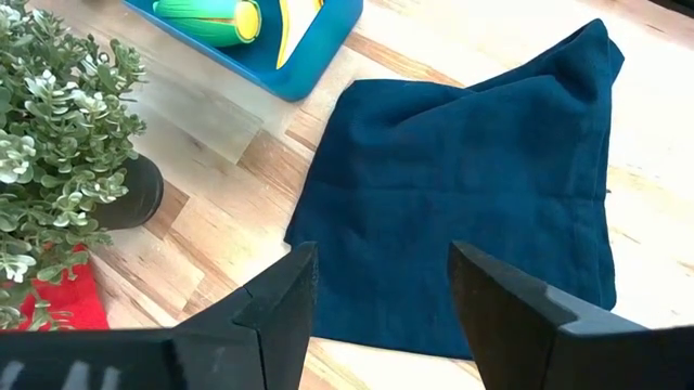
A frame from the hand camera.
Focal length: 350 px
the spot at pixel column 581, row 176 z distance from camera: 24.8 cm
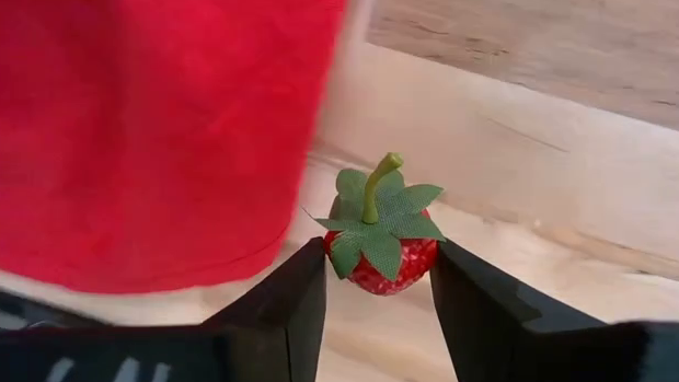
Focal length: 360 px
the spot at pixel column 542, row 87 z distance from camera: 11.5 cm
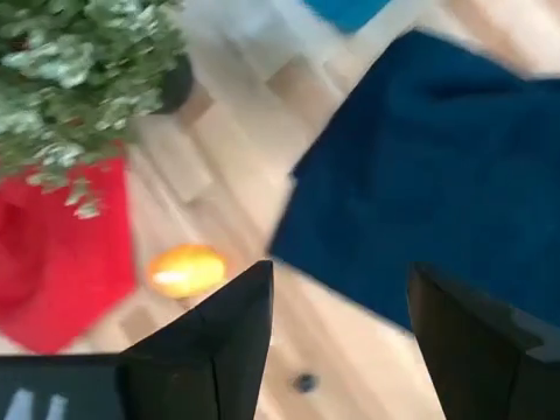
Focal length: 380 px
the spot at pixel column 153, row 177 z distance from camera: 35.9 cm
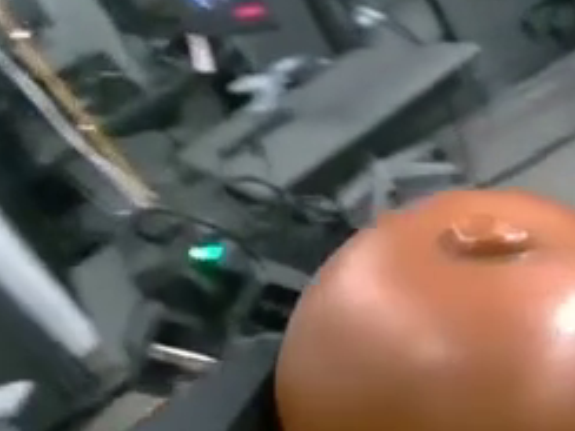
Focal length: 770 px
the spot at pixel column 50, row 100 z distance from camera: 376.8 cm
